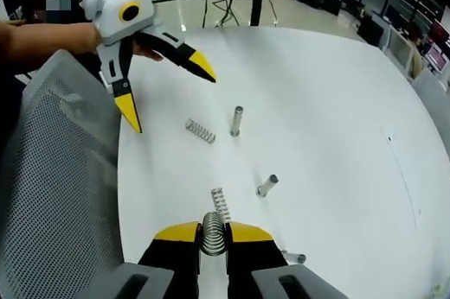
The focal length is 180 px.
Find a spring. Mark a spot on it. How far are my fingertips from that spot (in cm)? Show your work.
Where the fingertips would meet: pixel (212, 228), depth ≈ 12.5 cm
Spring: pixel (193, 125), depth ≈ 30.1 cm
Forward = object depth - fingertip depth = 30.1 - 12.5 = 17.6 cm
Right of the fingertips ≈ -2.6 cm
Down from the fingertips ≈ -9.3 cm
Straight-line distance = √(forward² + right² + down²) = √(17.6² + (-2.6)² + (-9.3)²) = 20.1 cm
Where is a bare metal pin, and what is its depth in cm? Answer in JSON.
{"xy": [262, 190], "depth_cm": 22.6}
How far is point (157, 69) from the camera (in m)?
0.390
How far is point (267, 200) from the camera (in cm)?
23.8
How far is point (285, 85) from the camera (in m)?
0.357
